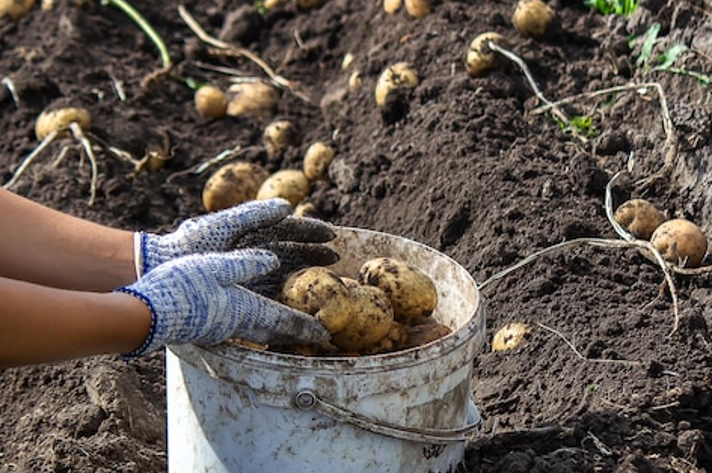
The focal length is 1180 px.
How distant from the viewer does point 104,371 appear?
10.2ft

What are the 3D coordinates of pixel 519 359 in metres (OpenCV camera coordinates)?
(0.42, 0.31, 3.01)

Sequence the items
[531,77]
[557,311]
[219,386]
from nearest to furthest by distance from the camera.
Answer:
[219,386], [557,311], [531,77]

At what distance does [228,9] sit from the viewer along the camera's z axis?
17.5 feet

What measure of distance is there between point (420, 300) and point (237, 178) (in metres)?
1.58

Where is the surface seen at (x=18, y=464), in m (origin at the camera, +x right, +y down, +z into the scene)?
(-0.83, 0.56, 2.89)

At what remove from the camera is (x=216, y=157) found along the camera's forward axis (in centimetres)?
443

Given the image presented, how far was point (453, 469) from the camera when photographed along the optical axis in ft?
8.47

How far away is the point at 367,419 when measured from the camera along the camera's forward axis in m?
2.33

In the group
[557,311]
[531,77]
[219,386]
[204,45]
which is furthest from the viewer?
[204,45]

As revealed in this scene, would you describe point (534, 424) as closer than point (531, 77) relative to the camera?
Yes

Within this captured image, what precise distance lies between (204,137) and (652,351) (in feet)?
7.36

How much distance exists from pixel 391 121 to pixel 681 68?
98 cm

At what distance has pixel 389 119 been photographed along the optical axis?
160 inches

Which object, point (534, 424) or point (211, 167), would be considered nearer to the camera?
point (534, 424)

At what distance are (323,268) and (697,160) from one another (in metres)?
1.36

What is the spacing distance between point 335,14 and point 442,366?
9.33 feet

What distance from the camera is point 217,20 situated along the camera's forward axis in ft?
17.4

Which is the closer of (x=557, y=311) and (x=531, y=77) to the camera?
(x=557, y=311)

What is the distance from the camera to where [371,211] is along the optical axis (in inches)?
152

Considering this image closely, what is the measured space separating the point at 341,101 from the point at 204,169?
577mm

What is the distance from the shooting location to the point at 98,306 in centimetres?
221

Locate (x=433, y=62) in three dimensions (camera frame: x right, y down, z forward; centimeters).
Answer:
(27, -61, 415)
